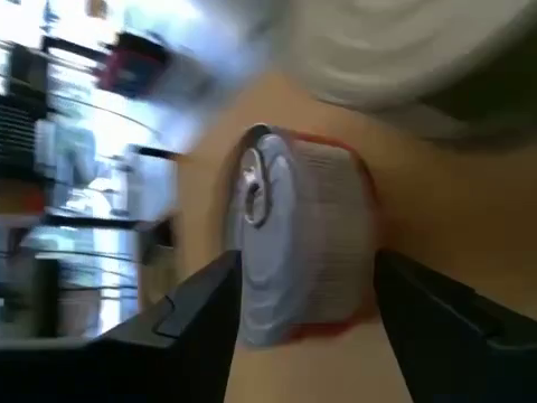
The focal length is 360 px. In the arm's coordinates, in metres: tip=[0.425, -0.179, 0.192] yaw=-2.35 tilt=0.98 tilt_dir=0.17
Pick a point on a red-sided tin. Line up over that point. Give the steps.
Red-sided tin: at (304, 242)
Where the gripper would land: (312, 262)
Offset right in the image ≈ -0.001 m
Offset up in the image ≈ 0.006 m
Image right, in the arm's axes = (cos(yaw), sin(yaw)) = (cos(-2.35), sin(-2.35)) = (-0.703, -0.711)
Image up, in the arm's axes = (-sin(yaw), cos(yaw)) = (0.711, -0.703)
Move = offset right × image right + offset up × image up = -0.001 × (-0.703, -0.711) + 0.006 × (0.711, -0.703) = (0.005, -0.004) m
Target = tip + move = (0.425, -0.179) + (0.005, -0.004) = (0.430, -0.183) m
Distance to move = √(0.005² + (-0.004)²) = 0.006 m
Lined up before moving (within 0.02 m)? 0.006 < 0.02, so yes
